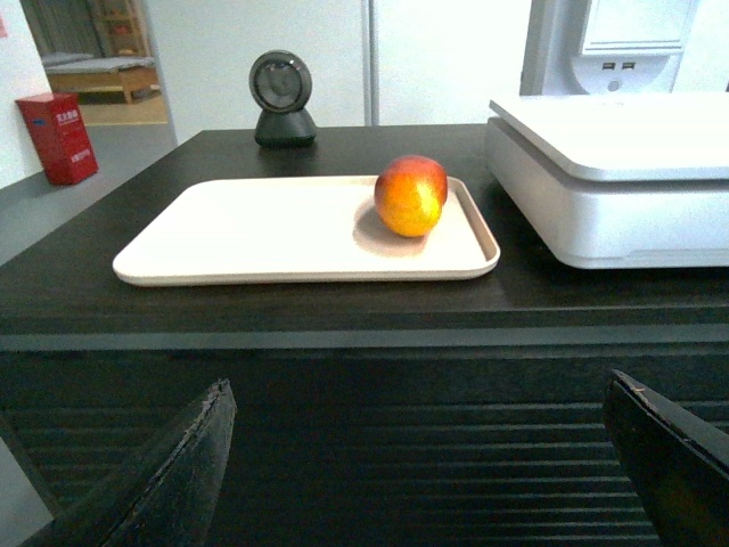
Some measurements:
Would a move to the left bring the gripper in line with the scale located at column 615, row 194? no
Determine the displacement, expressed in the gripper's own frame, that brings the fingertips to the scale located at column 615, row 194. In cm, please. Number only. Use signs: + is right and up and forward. [14.8, -3.1, 20.9]
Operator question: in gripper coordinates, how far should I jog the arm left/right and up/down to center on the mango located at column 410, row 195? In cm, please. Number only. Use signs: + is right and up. [2.2, -5.9]
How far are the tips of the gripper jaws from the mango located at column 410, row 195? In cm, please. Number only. 29.2
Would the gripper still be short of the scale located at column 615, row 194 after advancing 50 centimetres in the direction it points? no
